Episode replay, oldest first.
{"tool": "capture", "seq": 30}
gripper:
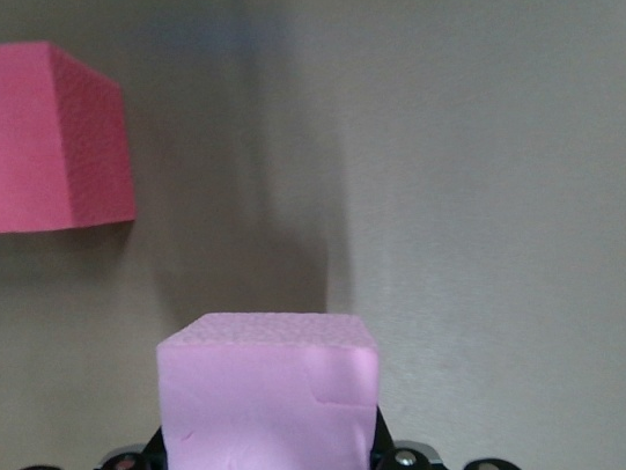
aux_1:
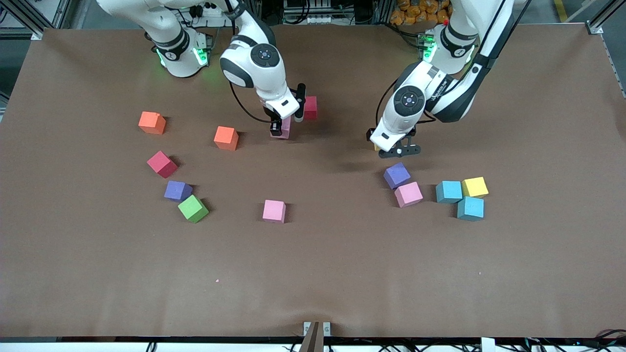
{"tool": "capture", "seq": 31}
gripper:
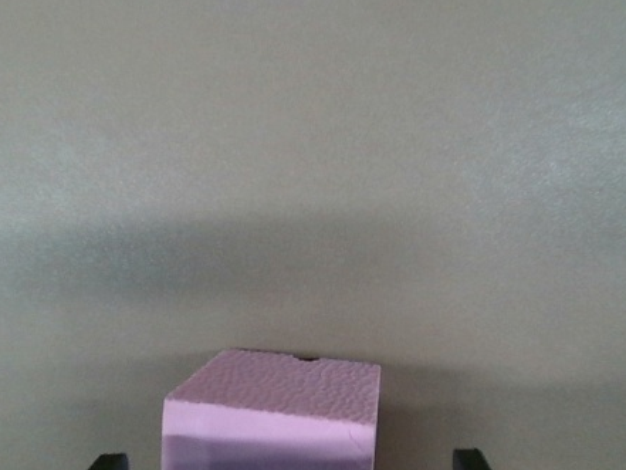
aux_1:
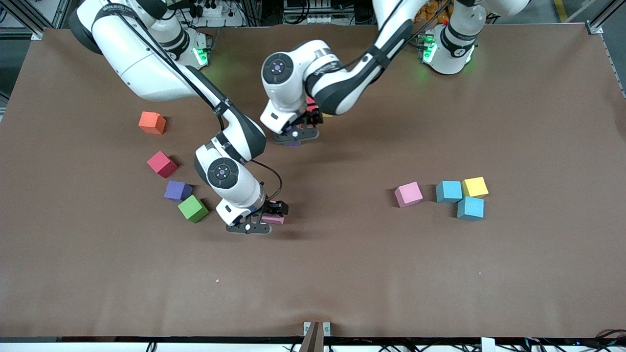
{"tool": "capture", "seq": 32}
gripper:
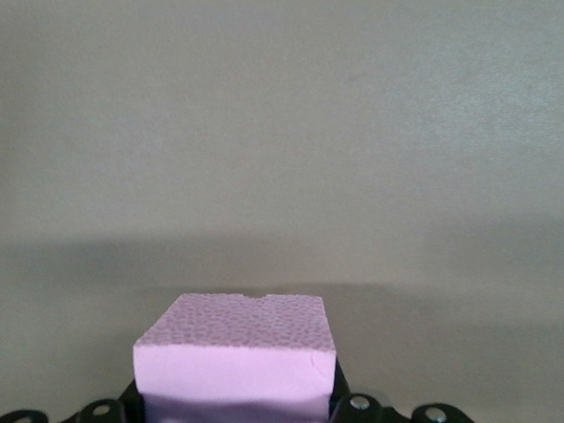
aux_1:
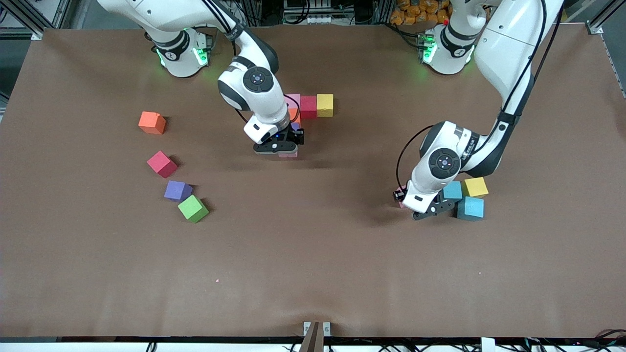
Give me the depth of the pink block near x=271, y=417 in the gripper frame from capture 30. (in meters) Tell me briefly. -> 0.119 metres from the camera.
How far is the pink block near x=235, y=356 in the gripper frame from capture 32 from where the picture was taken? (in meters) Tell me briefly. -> About 0.109 metres.
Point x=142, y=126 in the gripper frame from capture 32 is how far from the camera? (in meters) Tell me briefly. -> Close to 0.233 metres.
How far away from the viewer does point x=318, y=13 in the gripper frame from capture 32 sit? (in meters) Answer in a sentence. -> It's 0.222 metres away.
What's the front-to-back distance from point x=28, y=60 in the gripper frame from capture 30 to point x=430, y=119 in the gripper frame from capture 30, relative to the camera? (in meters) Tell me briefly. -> 0.063 metres behind.
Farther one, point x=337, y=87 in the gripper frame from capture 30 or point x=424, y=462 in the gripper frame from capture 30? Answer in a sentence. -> The farther one is point x=337, y=87 in the gripper frame from capture 30.
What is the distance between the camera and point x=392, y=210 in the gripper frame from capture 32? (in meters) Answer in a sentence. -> The camera is 0.227 metres from point x=392, y=210 in the gripper frame from capture 32.
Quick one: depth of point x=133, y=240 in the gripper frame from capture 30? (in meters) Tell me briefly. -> Roughly 0.206 metres from the viewpoint.
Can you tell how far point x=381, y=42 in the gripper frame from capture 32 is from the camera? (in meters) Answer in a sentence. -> That's 0.221 metres.
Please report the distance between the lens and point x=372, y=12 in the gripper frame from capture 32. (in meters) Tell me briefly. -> Somewhere near 0.220 metres.
